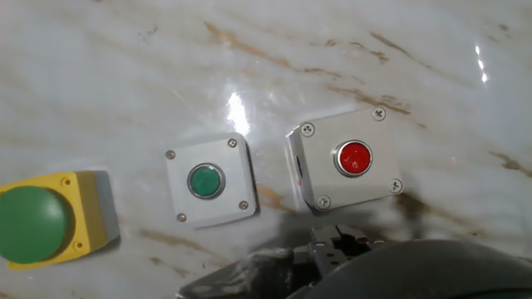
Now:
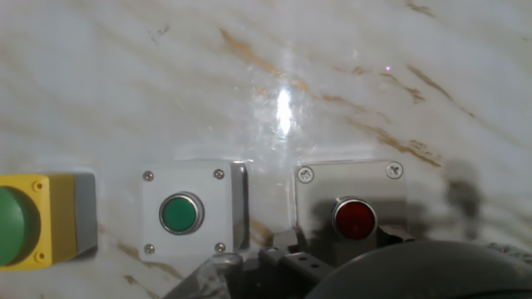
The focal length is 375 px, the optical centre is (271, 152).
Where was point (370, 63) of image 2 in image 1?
[339, 35]
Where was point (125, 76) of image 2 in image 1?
[122, 77]
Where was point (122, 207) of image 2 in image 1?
[139, 196]
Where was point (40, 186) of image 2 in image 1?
[68, 182]
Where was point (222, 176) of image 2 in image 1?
[235, 144]
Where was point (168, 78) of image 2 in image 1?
[162, 73]
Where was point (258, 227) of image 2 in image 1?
[265, 193]
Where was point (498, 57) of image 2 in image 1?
[442, 16]
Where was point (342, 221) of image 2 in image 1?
[344, 160]
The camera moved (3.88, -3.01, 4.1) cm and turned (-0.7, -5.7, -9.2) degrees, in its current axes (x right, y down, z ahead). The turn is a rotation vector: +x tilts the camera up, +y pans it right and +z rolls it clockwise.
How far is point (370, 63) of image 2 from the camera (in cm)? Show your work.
Same point in image 1: (339, 35)
Lens distortion: small
Without the rotation = (339, 35) rotated by (0.7, 5.7, 9.2) degrees = (398, 43)
Disparity in x = 398 - 370 = 28 px
Pixels from centre = 398 - 271 = 127 px
Depth = (focal length * move right - pixels from centre * move ahead) / disparity = (375 * 3.88 - 127 * 4.1) / 28 = (1455 - 520.7) / 28 = 934.3 / 28 = 33.4 cm
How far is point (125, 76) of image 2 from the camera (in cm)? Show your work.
Same point in image 1: (122, 77)
Lens distortion: small
Without the rotation = (122, 77) rotated by (0.7, 5.7, 9.2) degrees = (177, 55)
Disparity in x = 177 - 125 = 52 px
Pixels from centre = 177 - 271 = -94 px
Depth = (focal length * move right - pixels from centre * move ahead) / disparity = (375 * 3.88 - (-94) * 4.1) / 52 = (1455 - (-385.4)) / 52 = 1840.4 / 52 = 35.4 cm
